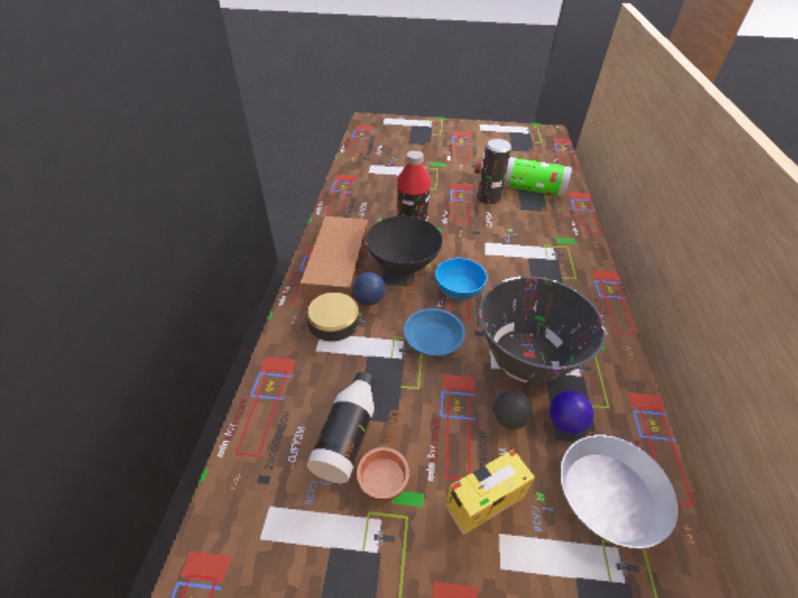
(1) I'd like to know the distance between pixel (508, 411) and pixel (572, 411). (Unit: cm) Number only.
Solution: 8
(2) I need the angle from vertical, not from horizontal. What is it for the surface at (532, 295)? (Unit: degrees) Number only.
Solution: 21
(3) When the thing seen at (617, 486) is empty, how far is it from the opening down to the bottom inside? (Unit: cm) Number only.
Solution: 3
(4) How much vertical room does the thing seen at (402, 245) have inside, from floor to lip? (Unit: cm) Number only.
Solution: 6
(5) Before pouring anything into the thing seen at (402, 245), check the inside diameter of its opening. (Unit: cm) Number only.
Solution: 14
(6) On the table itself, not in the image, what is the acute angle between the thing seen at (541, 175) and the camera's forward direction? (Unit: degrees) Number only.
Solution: 74
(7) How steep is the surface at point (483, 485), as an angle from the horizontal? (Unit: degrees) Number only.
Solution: 0
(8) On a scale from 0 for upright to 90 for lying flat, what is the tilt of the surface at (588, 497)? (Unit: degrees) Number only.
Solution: 90
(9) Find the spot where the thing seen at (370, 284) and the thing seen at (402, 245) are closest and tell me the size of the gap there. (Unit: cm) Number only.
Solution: 2
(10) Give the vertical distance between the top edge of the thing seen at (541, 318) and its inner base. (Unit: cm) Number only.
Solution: 9
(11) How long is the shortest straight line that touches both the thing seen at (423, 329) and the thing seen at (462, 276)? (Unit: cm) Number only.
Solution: 3
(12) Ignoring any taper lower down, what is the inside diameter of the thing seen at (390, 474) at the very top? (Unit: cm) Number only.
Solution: 6
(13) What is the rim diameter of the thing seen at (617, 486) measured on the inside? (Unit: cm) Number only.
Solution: 13
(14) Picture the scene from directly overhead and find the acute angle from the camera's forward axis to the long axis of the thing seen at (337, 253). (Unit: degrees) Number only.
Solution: 5
